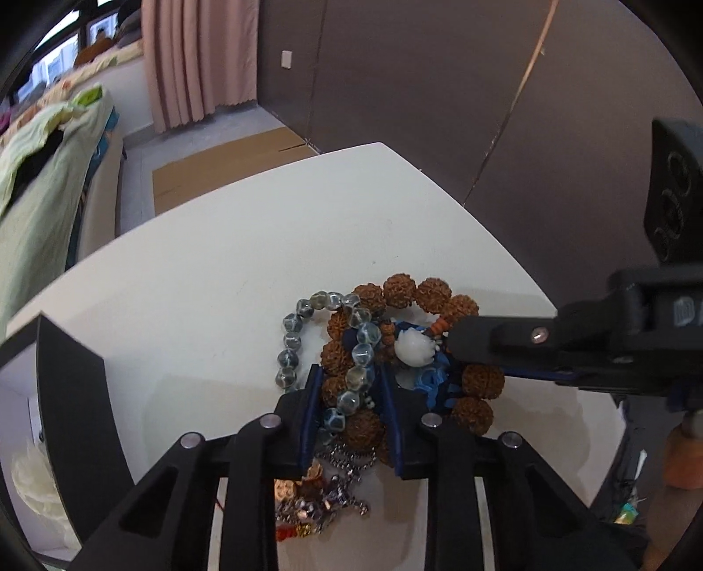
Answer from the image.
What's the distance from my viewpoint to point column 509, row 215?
Approximately 0.483 meters.
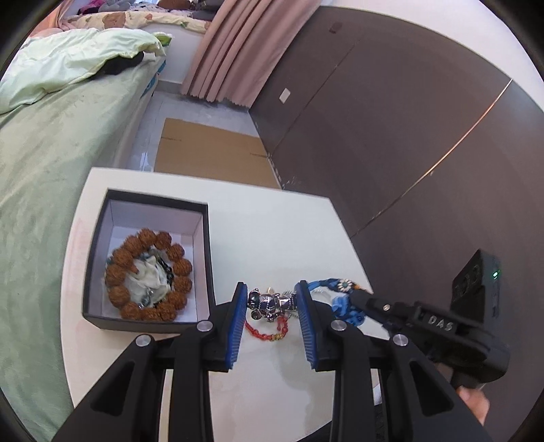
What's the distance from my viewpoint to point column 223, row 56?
Approximately 1.022 meters.
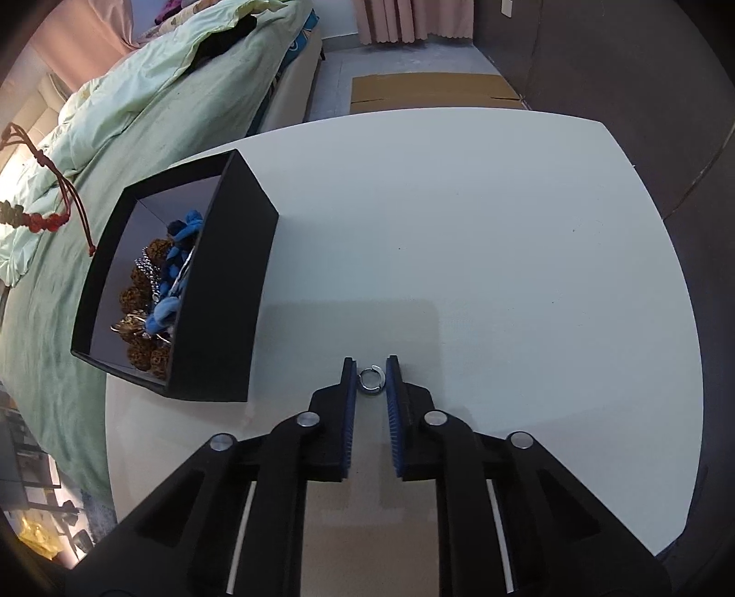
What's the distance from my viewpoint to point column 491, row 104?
Approximately 0.806 meters.
